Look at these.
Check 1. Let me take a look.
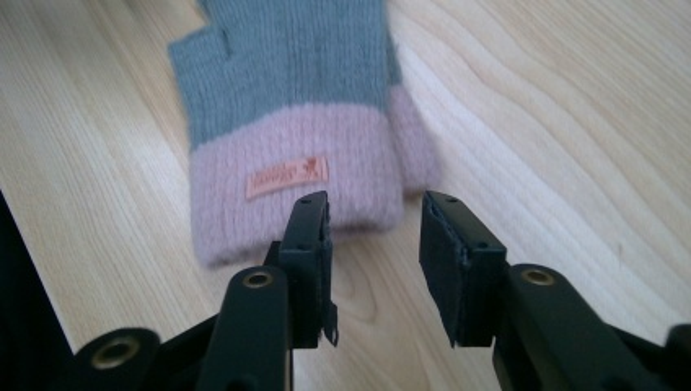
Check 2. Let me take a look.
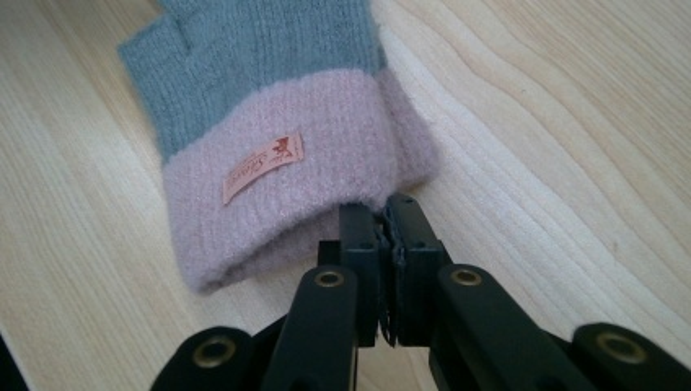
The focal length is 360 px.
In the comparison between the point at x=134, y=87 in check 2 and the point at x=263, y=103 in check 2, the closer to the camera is the point at x=263, y=103 in check 2.
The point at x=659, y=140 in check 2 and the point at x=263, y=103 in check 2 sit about 0.17 m from each other.
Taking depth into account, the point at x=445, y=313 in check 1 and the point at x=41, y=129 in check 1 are 0.22 m apart.
